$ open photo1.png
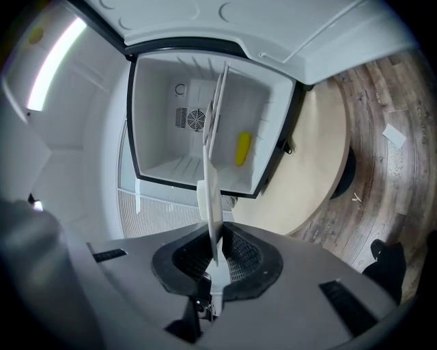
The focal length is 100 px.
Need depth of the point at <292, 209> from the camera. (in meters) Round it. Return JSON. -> {"result_m": 0.22}
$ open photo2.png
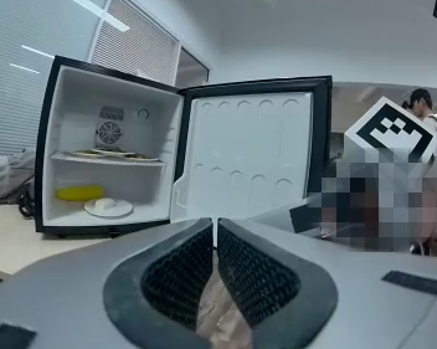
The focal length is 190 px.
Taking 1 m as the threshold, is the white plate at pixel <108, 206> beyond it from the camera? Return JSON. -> {"result": false}
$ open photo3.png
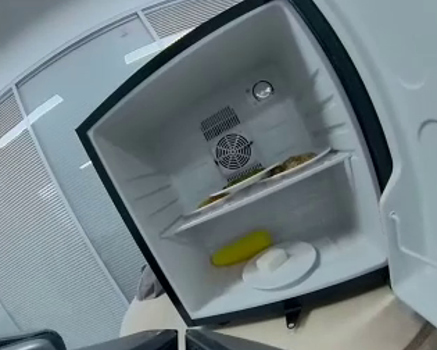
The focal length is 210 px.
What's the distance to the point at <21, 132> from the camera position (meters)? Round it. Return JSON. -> {"result_m": 1.18}
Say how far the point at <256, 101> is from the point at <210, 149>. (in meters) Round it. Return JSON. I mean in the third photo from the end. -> {"result_m": 0.29}
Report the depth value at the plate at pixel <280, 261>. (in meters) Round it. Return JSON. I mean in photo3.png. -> {"result_m": 0.39}
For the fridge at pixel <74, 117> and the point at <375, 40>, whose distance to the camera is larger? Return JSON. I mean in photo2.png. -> {"result": "point at <375, 40>"}
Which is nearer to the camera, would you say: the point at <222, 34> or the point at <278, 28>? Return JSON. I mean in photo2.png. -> {"result": "point at <278, 28>"}
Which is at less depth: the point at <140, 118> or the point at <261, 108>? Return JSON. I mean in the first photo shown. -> {"result": "point at <140, 118>"}
